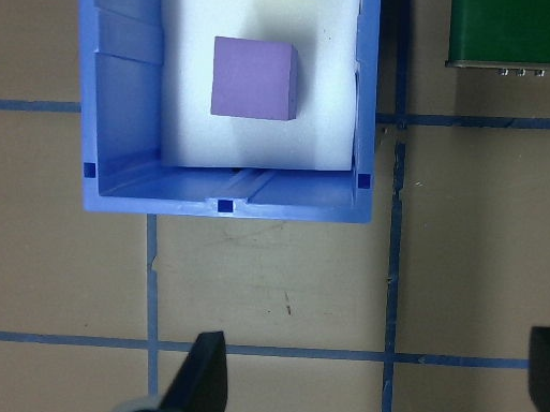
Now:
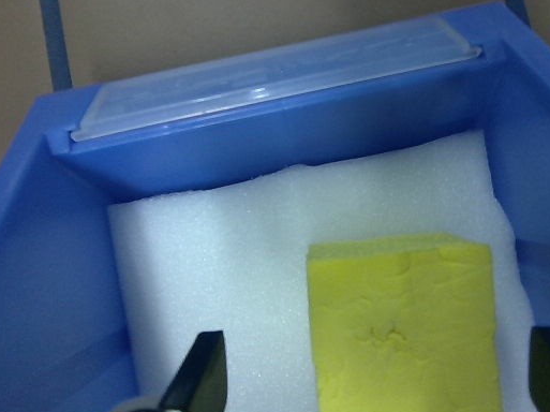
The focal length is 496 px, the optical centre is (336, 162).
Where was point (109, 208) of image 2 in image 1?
out of view
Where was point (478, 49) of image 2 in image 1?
out of view
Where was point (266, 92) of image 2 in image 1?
out of view
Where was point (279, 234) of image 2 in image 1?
out of view
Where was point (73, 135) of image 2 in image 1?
out of view
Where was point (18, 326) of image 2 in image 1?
out of view
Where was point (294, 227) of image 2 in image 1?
out of view
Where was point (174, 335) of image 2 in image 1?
out of view
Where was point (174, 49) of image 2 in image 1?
out of view
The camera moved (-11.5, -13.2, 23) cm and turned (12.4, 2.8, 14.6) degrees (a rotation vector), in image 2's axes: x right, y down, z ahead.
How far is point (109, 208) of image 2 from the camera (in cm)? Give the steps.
Match in image 1: out of view, so can't triangulate
Depth by eye ≈ 22.0 cm
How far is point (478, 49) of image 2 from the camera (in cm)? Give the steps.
Match in image 1: out of view, so can't triangulate
Depth by eye ≈ 18.9 cm
